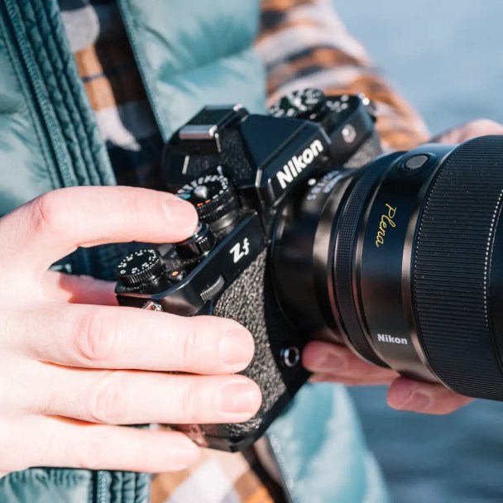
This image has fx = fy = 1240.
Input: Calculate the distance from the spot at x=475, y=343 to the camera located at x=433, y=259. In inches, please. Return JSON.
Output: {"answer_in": 1.3}
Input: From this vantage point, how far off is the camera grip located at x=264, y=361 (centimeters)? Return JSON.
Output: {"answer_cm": 49.4}
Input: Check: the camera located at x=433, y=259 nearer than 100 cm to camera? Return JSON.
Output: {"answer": true}
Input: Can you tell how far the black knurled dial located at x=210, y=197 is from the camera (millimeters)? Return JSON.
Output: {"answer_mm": 471}
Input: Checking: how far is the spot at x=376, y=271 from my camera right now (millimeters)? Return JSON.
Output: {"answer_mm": 467}
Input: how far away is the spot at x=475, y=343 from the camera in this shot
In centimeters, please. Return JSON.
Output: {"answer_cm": 44.3}
